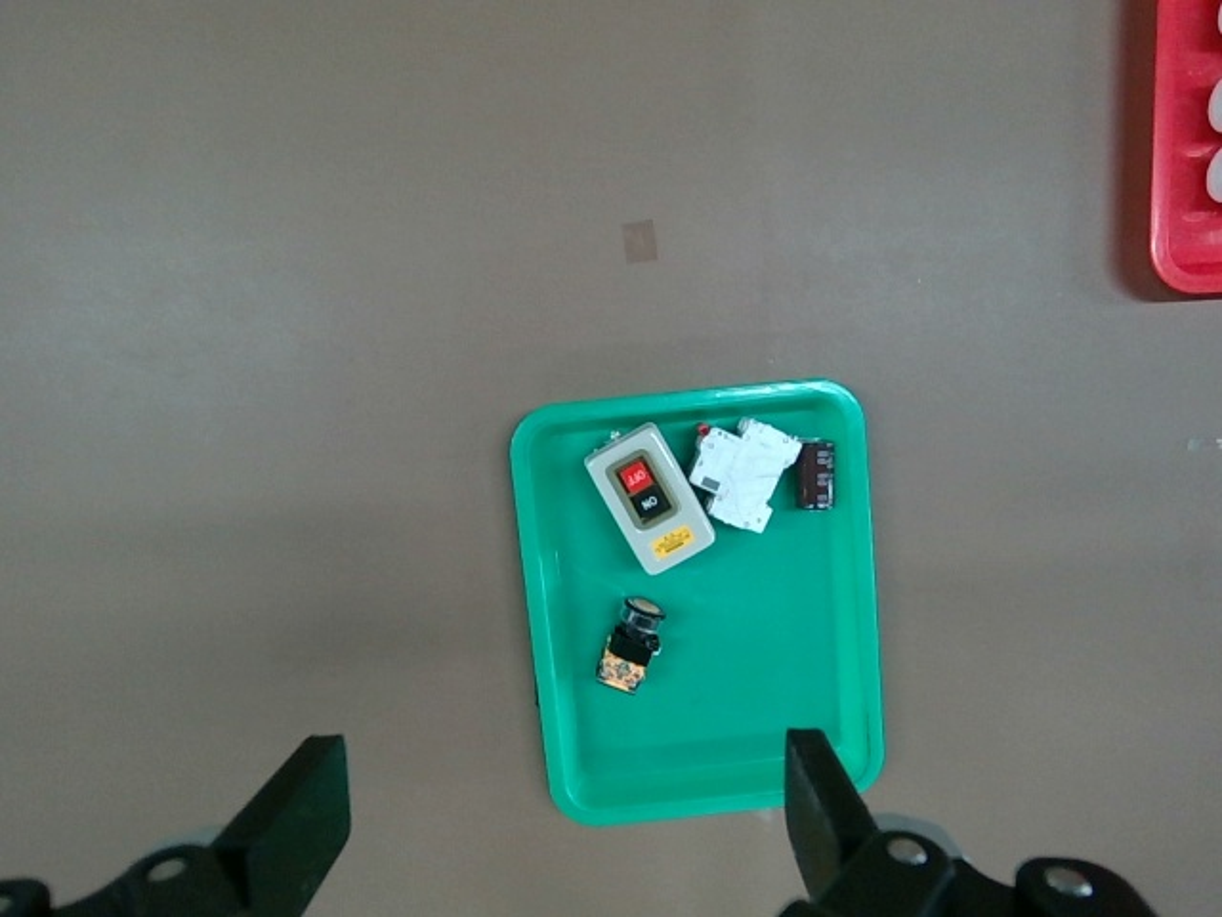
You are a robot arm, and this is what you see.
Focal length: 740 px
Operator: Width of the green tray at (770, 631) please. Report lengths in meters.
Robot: 0.262 m
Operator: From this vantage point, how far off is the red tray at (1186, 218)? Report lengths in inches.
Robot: 21.9 in
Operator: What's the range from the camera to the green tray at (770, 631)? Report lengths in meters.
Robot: 0.584 m
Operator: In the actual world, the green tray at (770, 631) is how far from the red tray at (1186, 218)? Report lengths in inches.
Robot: 17.6 in
